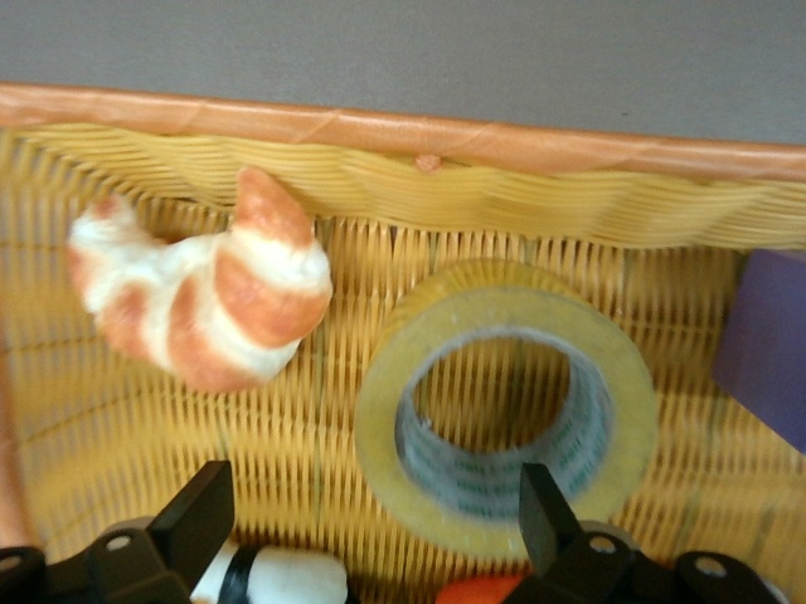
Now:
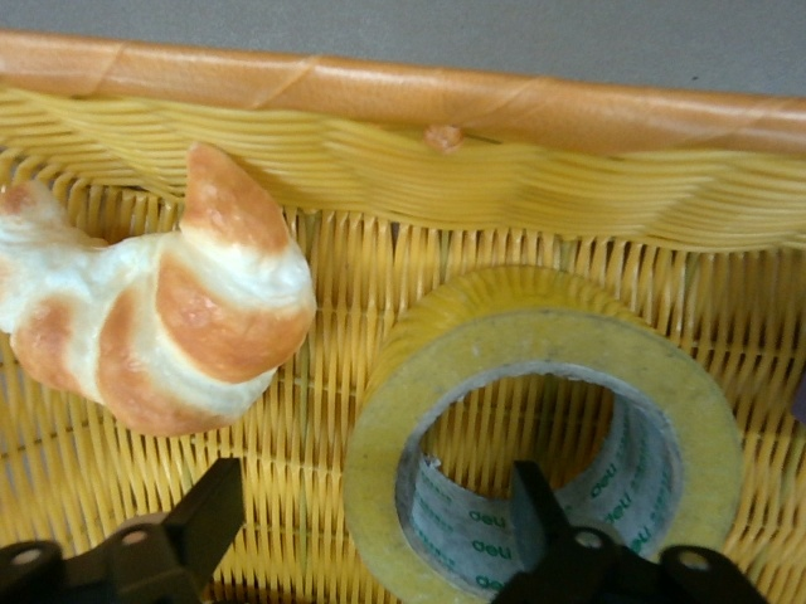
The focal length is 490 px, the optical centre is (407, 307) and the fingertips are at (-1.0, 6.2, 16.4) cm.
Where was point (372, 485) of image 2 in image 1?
[376, 425]
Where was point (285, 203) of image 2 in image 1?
[308, 211]
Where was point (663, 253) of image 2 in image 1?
[605, 249]
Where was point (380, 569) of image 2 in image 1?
[383, 493]
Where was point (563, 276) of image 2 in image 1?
[527, 268]
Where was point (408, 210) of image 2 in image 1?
[404, 216]
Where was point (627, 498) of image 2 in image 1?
[578, 442]
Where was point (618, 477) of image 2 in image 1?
[573, 428]
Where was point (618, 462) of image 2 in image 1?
[573, 417]
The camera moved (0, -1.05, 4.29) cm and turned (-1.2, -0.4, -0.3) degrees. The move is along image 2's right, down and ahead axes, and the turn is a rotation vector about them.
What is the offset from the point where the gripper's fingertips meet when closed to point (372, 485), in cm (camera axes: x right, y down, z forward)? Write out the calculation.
Match in image 1: (376, 425)
Lens distortion: small
With the camera's turn undone = (376, 425) rotated by (1.2, 0.4, 0.3) degrees = (379, 414)
Parallax in y = 414 - 485 = -71 px
Pixels from centre = 414 - 307 = 107 px
Depth = (focal length * move down - pixels from centre * move ahead) / parallax = (490 * (-1.05) - 107 * 4.29) / (-71) = (-514.5 - 459.03) / (-71) = -973.53 / (-71) = 13.7 cm
Right of the camera = (x - centre x) * depth / focal length = (372 - 407) * 13.7 / 490 = -1.0 cm
Down from the camera = (y - centre y) * depth / focal length = (485 - 307) * 13.7 / 490 = 5.0 cm
From the fingertips = (right, down, depth) - fingertips = (-1.0, 5.0, 13.7) - (-1.0, 6.2, 16.4) = (0.0, -1.2, -2.7) cm
Between the fingers? maybe
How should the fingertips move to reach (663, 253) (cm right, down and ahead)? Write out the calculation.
Match in image 1: (605, 249)
Lens distortion: small
With the camera's turn undone = (605, 249) rotated by (1.2, 0.4, 0.3) degrees = (610, 239)
Parallax in x = 610 - 663 = -53 px
Pixels from centre = 610 - 407 = 203 px
Depth = (focal length * move right - pixels from centre * move ahead) / parallax = (490 * 0 - 203 * 4.29) / (-53) = (0 - 870.87) / (-53) = -870.87 / (-53) = 16.4 cm
Right of the camera = (x - centre x) * depth / focal length = (663 - 407) * 16.4 / 490 = 8.6 cm
Down from the camera = (y - centre y) * depth / focal length = (253 - 307) * 16.4 / 490 = -1.8 cm
From the fingertips = (right, down, depth) - fingertips = (8.6, -1.8, 16.4) - (-1.0, 6.2, 16.4) = (9.6, -8.0, 0.0) cm
Between the fingers? no
